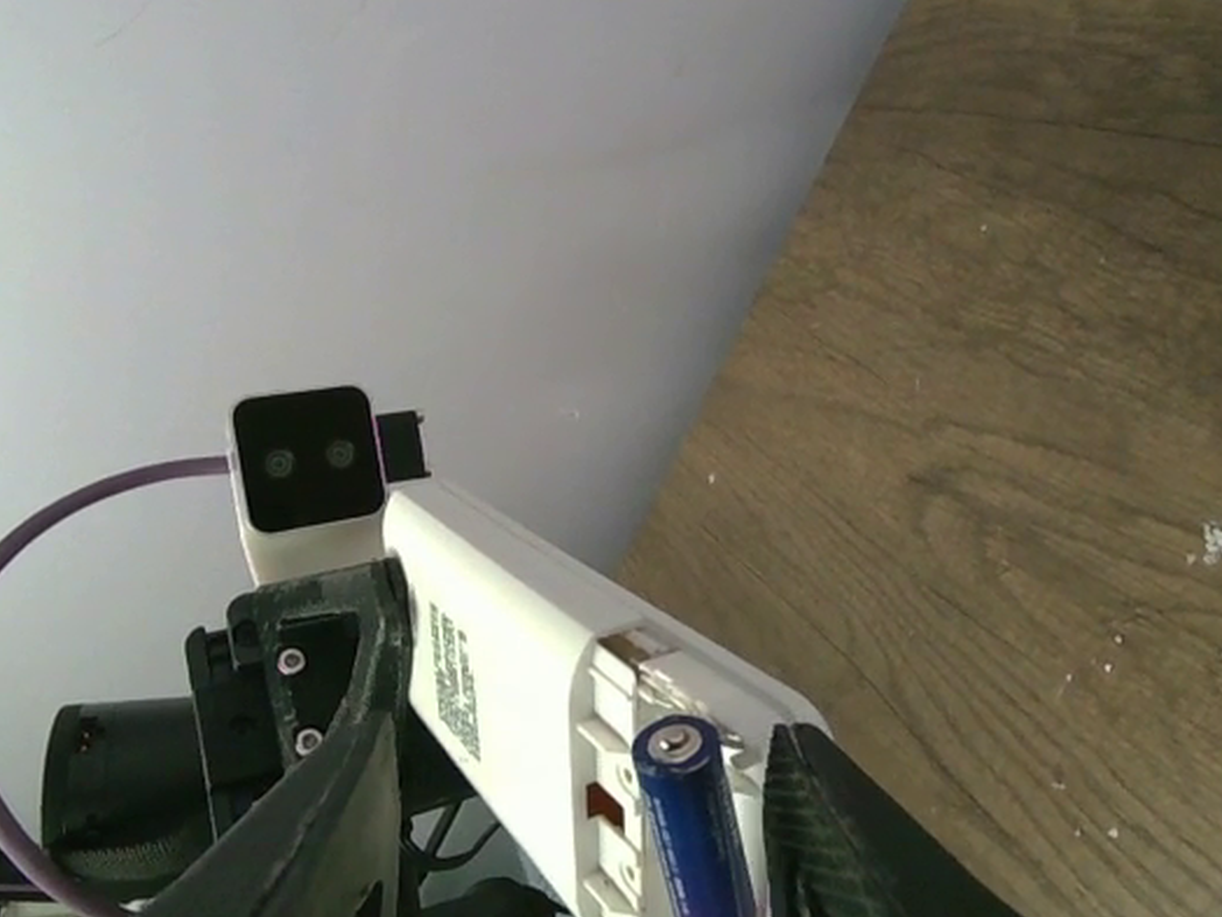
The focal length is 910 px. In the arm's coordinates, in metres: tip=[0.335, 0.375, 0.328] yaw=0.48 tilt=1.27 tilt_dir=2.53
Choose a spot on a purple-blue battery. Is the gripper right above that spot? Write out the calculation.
Purple-blue battery: at (675, 754)
Where the gripper would land: (691, 793)
Gap right in the image ≈ -0.001 m
Gap up in the image ≈ 0.004 m
Image right, in the arm's axes = (cos(yaw), sin(yaw)) = (cos(0.48), sin(0.48)) = (0.887, 0.462)
Image up, in the arm's axes = (-sin(yaw), cos(yaw)) = (-0.462, 0.887)
Move = gap right × image right + gap up × image up = -0.001 × (0.887, 0.462) + 0.004 × (-0.462, 0.887) = (-0.003, 0.003) m
New position = tip + move = (0.335, 0.375) + (-0.003, 0.003) = (0.332, 0.378) m
Distance to move = √((-0.003)² + 0.003²) = 0.004 m
Lined up (within 0.02 m)? 0.004 < 0.02, so yes
